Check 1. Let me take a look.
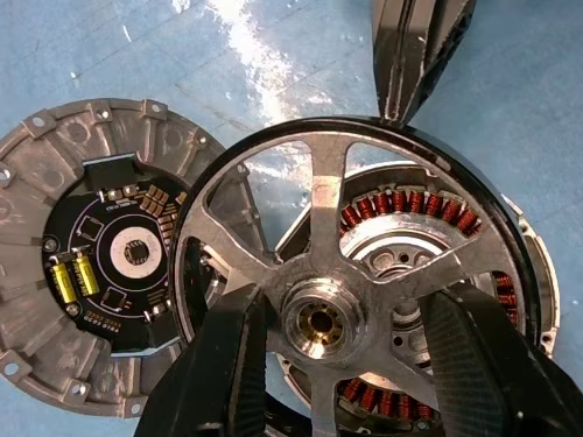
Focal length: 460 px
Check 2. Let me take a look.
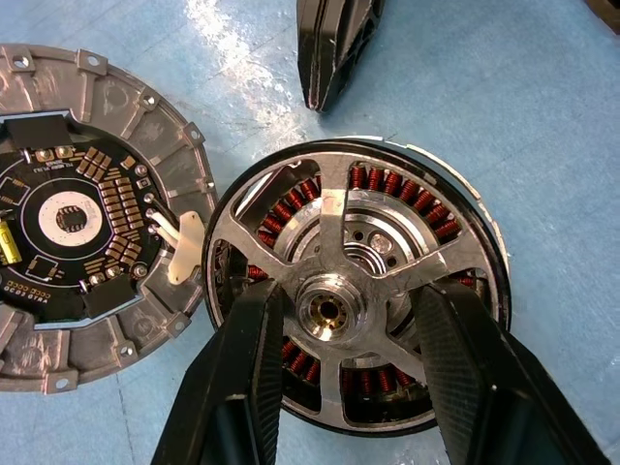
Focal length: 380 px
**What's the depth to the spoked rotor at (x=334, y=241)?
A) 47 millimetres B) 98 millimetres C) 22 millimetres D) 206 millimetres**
B

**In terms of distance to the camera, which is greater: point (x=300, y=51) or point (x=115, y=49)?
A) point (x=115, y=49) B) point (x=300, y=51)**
A

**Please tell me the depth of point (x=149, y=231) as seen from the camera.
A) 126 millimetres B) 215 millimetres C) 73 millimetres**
A

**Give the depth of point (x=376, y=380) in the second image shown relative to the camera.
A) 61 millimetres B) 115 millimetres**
B

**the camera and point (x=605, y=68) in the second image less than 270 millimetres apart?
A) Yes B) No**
A

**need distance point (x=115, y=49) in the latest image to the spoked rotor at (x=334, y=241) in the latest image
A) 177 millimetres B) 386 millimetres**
A

